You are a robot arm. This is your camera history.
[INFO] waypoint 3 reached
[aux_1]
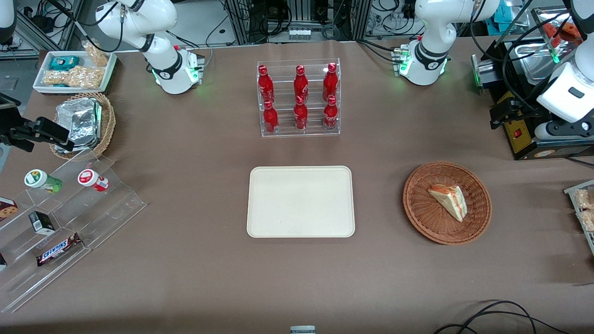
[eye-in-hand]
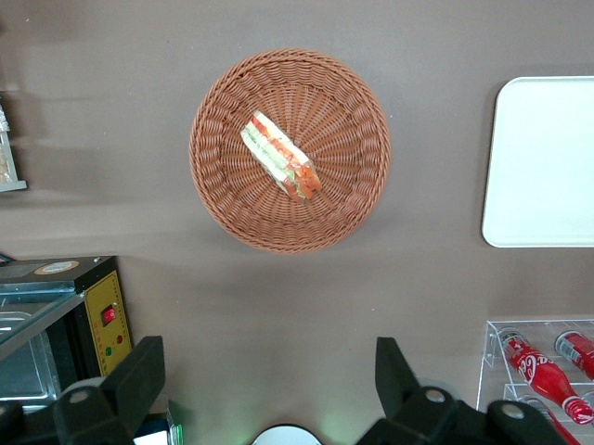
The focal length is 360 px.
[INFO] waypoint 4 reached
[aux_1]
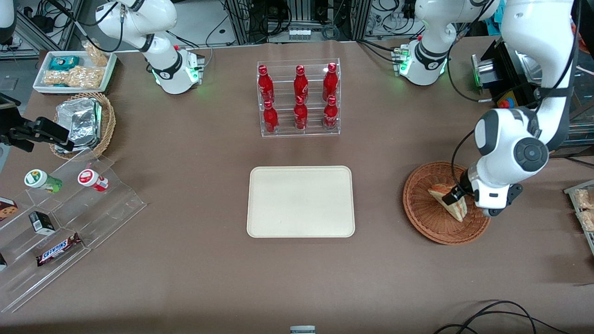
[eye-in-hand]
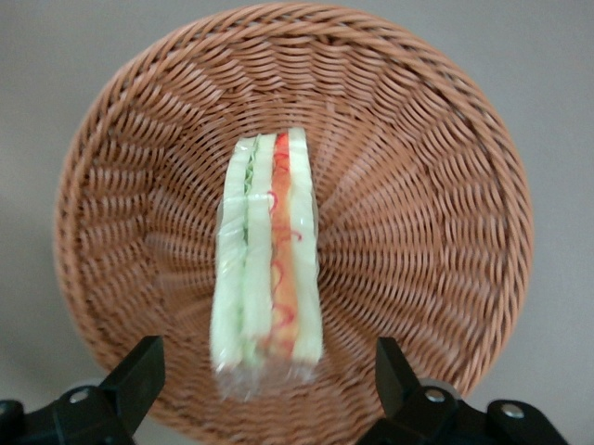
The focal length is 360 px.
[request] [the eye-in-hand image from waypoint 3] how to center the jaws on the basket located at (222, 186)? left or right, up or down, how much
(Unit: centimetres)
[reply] You point straight at the basket located at (222, 186) after moving 10.6 cm left and 4.9 cm up.
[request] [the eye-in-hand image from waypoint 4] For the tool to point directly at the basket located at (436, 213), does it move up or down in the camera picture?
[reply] Per the wrist feed, pointing the jaws at the basket located at (436, 213) needs a move up.
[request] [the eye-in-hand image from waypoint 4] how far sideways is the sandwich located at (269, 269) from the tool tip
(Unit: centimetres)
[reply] Measured sideways from the fingers, the position of the sandwich located at (269, 269) is 0.2 cm left.
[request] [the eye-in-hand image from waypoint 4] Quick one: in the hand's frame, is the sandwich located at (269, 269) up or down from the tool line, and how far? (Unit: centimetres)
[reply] In the eye-in-hand camera, the up/down gap between the gripper's aim and the sandwich located at (269, 269) is 3.2 cm up.
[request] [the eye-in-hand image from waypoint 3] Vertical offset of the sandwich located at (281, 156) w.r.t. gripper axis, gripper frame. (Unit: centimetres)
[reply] The vertical component of the sandwich located at (281, 156)'s offset from the gripper axis, in the wrist image, is 9.3 cm up.
